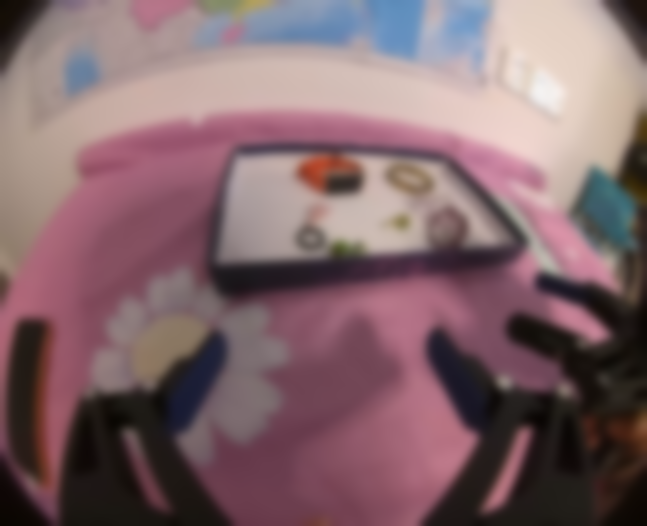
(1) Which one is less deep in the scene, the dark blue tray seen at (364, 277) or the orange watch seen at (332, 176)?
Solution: Should be the dark blue tray.
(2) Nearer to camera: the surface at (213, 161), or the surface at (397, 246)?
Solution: The surface at (397, 246) is closest.
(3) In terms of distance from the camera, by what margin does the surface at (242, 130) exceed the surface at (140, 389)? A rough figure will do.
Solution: 262 mm behind.
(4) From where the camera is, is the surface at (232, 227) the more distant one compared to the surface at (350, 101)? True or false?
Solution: false
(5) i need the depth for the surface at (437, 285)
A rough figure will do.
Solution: Its depth is about 186 mm.
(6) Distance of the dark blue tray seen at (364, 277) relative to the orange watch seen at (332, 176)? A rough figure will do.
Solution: 113 mm or so.
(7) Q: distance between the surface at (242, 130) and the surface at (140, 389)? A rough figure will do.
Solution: Roughly 359 mm.
